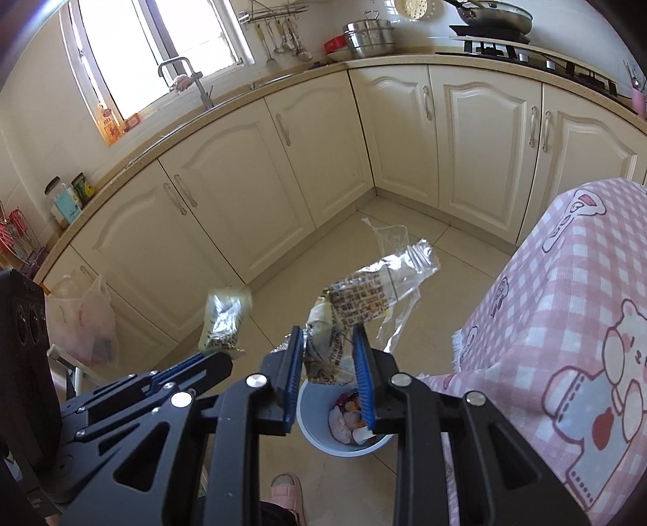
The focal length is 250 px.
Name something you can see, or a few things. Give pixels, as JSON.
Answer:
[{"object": "pink checked tablecloth", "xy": [566, 324]}]

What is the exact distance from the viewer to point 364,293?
119mm

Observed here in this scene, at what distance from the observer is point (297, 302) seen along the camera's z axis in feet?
3.497

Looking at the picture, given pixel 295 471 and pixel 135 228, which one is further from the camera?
pixel 135 228

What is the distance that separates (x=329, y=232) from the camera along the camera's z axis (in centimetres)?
129.8

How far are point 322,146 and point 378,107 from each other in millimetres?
317

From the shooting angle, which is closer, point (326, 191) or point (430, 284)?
point (430, 284)

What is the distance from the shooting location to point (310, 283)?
1.114m

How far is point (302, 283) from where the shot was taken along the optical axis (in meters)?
1.123

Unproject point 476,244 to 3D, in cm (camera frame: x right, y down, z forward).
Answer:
(68.8, -11.8, 99.1)

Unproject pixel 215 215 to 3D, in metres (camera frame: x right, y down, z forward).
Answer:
(-0.415, -0.207, 0.853)

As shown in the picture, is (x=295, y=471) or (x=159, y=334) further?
(x=159, y=334)

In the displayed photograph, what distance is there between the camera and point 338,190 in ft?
3.924

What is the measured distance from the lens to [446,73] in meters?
0.574

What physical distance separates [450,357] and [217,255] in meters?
0.953

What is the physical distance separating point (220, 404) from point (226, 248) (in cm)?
96.9

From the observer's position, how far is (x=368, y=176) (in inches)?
50.53

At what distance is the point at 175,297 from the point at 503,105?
1.396m
